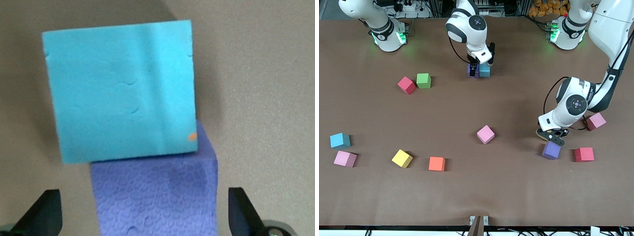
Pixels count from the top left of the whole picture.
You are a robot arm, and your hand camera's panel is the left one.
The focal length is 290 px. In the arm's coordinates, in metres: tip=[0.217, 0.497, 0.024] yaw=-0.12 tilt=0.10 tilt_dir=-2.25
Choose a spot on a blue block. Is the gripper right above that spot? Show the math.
Blue block: at (122, 91)
Where the gripper would land: (145, 191)
Error right in the image ≈ -0.005 m
Error up in the image ≈ 0.066 m
Image right, in the arm's axes = (cos(yaw), sin(yaw)) = (cos(-0.12), sin(-0.12)) = (0.993, -0.120)
Image up, in the arm's axes = (-sin(yaw), cos(yaw)) = (0.120, 0.993)
Move = error right × image right + error up × image up = -0.005 × (0.993, -0.120) + 0.066 × (0.120, 0.993) = (0.003, 0.066) m
New position = tip + move = (0.217, 0.497) + (0.003, 0.066) = (0.220, 0.563) m
Length of the move = √(0.003² + 0.066²) = 0.066 m
Lined up (within 0.02 m)? 0.066 ≥ 0.02, so no
